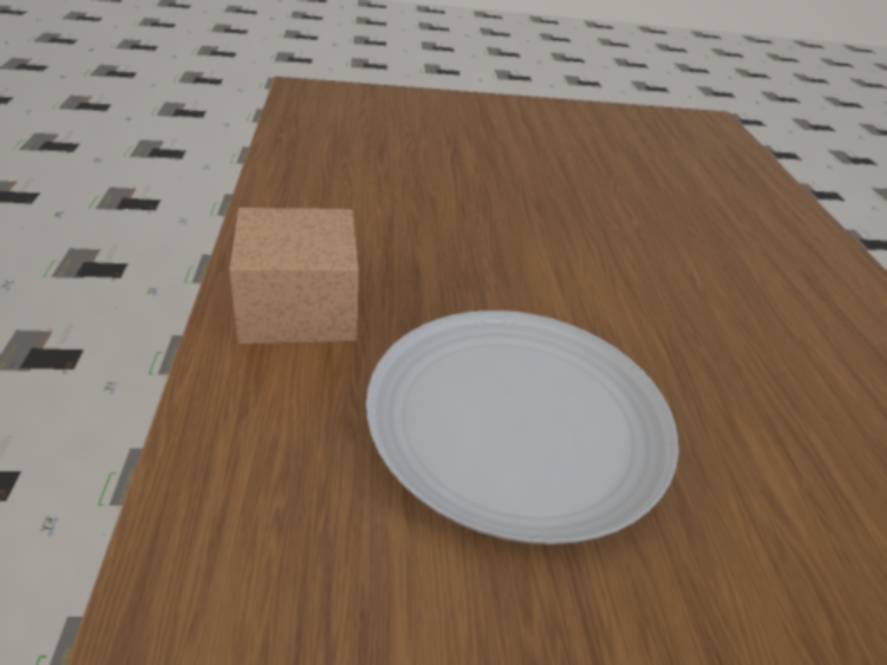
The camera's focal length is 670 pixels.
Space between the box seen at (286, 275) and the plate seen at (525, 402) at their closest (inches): 1.8
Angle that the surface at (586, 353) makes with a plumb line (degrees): 68
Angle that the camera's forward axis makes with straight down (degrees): 51
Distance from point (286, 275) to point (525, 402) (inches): 10.0
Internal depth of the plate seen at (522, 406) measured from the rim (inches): 0.8
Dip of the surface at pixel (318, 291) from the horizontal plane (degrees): 90
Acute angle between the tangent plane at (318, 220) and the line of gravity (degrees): 90
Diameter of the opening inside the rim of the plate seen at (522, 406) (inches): 10.8
